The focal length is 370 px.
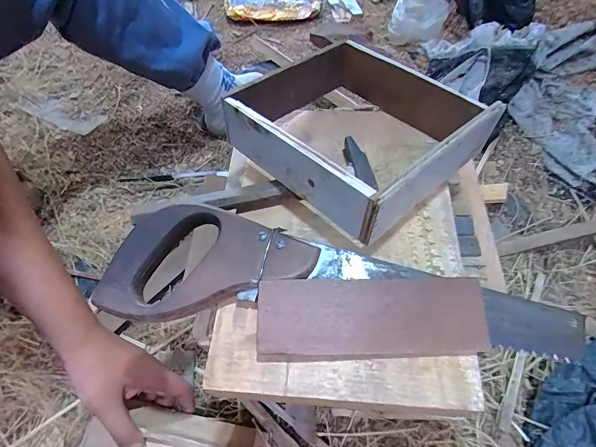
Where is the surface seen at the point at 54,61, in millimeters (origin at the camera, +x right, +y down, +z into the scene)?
(-623, -414, 953)

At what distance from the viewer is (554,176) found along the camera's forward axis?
703 mm

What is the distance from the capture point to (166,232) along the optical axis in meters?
0.300

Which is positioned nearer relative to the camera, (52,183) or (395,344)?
(395,344)

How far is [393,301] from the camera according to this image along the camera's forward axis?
26.7cm

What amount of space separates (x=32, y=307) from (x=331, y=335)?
0.974ft

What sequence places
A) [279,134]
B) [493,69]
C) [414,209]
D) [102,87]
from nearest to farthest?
[279,134], [414,209], [493,69], [102,87]

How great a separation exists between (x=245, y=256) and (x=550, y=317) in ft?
0.739

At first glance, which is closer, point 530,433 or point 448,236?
point 448,236

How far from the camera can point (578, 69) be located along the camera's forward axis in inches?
31.99

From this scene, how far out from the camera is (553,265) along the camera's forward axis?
619 mm

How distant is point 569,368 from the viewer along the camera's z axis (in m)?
0.459

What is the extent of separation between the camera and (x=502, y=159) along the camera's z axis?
725 mm

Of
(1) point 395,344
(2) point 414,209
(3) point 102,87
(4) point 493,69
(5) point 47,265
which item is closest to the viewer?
(1) point 395,344

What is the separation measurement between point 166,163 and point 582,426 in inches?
31.63

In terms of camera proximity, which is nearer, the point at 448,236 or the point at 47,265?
the point at 448,236

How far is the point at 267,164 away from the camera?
0.329 m

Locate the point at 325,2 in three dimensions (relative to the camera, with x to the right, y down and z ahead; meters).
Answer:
(0.084, -0.681, 1.144)

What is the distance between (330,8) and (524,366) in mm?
1071

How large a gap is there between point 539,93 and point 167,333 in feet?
2.844

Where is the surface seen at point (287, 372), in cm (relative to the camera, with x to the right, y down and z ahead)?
(-0.8, 10.4, 26.1)

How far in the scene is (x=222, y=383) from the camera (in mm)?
258

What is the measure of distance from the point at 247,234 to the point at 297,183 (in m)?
0.061
